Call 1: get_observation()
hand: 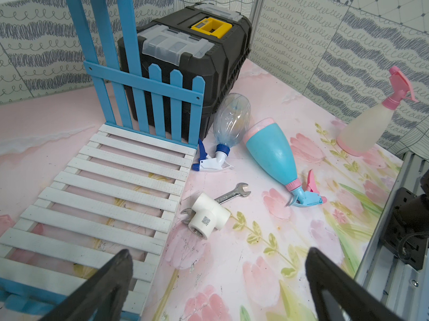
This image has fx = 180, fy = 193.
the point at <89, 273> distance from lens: 24.8 centimeters
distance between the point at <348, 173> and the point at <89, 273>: 57.1 centimeters
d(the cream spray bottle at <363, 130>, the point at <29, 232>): 71.1 centimeters
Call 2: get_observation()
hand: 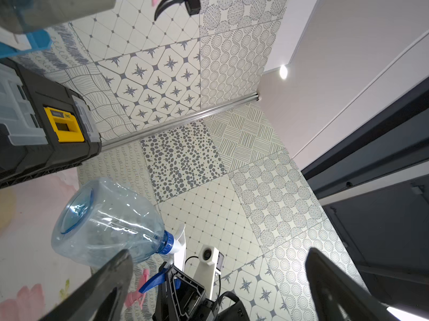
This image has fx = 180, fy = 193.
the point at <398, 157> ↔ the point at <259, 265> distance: 204.0 centimeters
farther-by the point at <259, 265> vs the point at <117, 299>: 64.8 centimeters
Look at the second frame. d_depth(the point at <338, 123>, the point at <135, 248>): 158.7 centimeters
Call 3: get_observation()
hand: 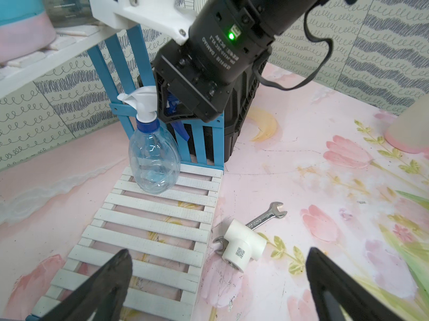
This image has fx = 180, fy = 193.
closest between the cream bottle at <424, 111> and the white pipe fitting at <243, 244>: the white pipe fitting
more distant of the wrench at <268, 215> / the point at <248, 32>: the wrench at <268, 215>
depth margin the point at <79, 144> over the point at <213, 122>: 18.1 centimeters
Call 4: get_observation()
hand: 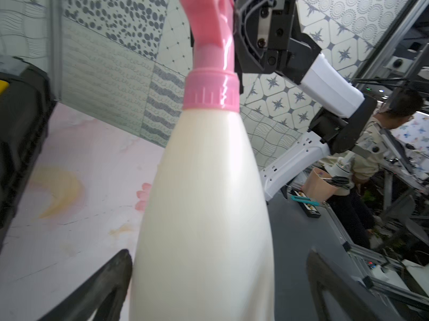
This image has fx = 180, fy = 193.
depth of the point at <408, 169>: 53.8 centimeters
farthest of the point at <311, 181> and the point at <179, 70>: the point at <311, 181>
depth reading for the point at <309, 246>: 62.5 centimeters
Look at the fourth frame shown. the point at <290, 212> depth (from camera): 73.3 centimeters
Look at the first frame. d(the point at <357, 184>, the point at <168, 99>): 48.8 centimeters
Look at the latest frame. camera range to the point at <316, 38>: 58.6 centimeters
